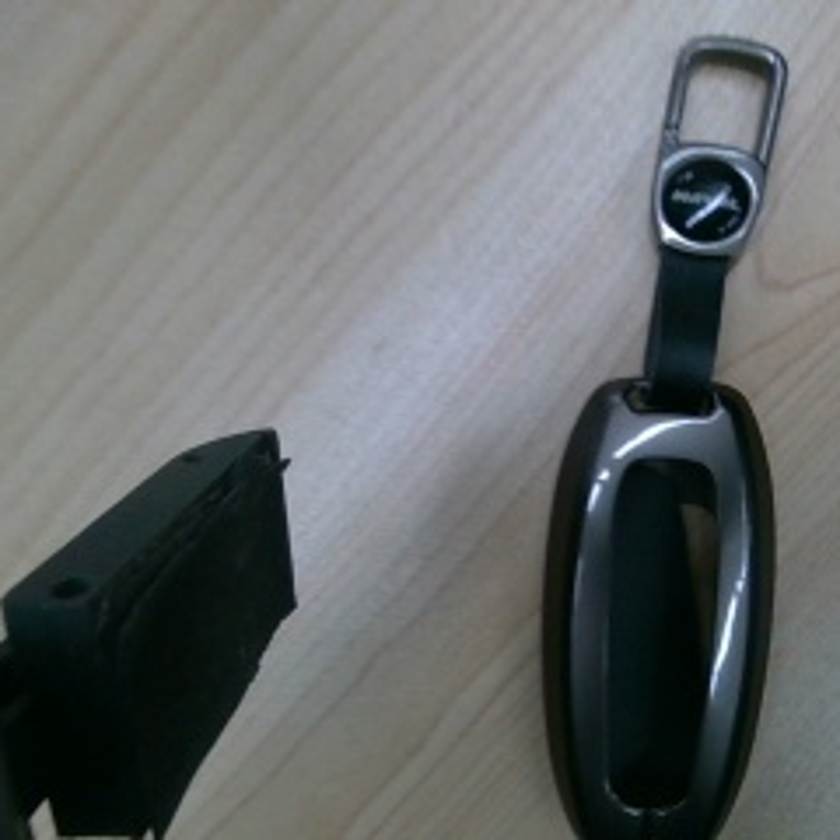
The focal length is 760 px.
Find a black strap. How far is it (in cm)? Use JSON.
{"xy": [687, 285], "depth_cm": 14.3}
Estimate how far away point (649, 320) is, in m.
0.150
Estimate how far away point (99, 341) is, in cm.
15.8
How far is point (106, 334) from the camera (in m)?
0.158
